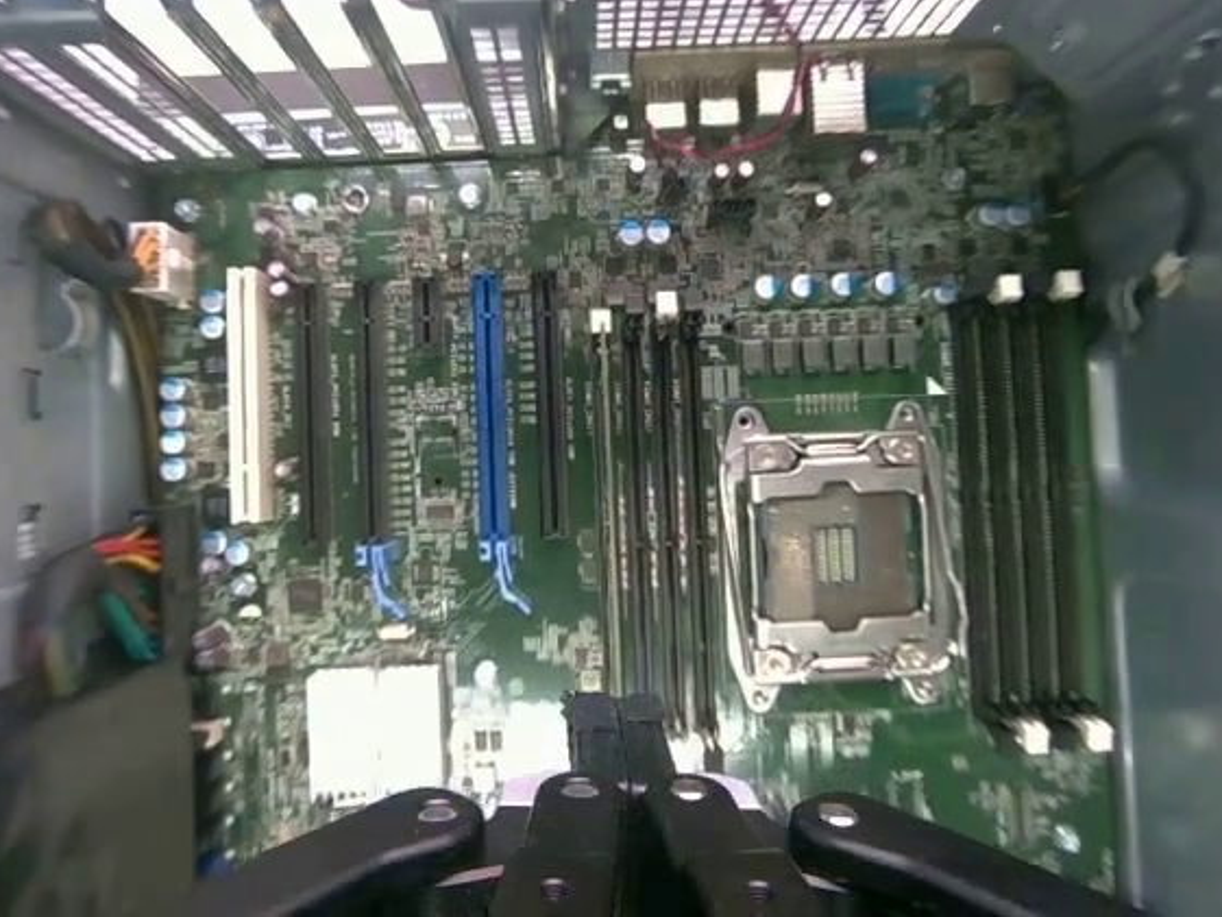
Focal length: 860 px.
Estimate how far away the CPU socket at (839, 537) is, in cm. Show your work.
Actual size ≈ 8.3 cm
Endpoints: (834, 434), (846, 680)
Apparent size = √((846 − 834)² + (680 − 434)²) = 246 px
Depth = focal length × actual size / apparent size = 860 × 8.3 / 246 = 29.0 cm
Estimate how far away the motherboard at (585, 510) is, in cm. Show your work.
Actual size ≈ 30.3 cm
Endpoints: (204, 537), (1088, 475)
Apparent size = √((1088 − 204)² + (537 − 475)²) = 886 px
Depth = focal length × actual size / apparent size = 860 × 30.3 / 886 = 29.4 cm
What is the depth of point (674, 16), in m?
0.245
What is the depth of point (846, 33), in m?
0.260
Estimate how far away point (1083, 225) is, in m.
0.292
